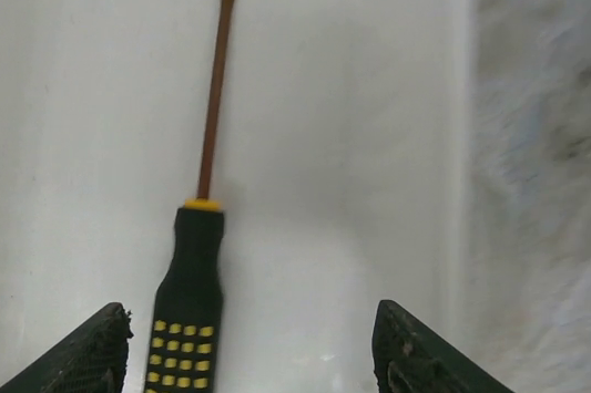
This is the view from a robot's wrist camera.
Q1. Point to a screwdriver, then give the depth in inches.
A1. (x=196, y=256), 6.2 inches

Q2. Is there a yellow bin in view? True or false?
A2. false

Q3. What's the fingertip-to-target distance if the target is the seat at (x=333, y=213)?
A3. This photo doesn't show any seat.

